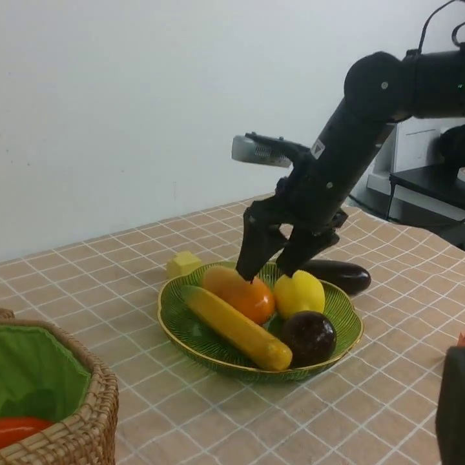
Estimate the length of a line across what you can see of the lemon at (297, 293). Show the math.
True size ~ 6.2 cm
Opposite edges: (274, 298), (323, 288)
Apparent size = sqrt((323 - 274)**2 + (298 - 288)**2) = 50 px
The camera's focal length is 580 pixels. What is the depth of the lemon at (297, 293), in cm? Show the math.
Distance from the camera = focal length * true size / apparent size = 580 * 6.2 / 50 = 71.9 cm
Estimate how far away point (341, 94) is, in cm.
123.6
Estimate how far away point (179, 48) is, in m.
0.893
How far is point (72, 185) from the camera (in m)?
0.862
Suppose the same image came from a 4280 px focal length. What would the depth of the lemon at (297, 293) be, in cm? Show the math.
Distance from the camera = focal length * true size / apparent size = 4280 * 6.2 / 50 = 530.7 cm
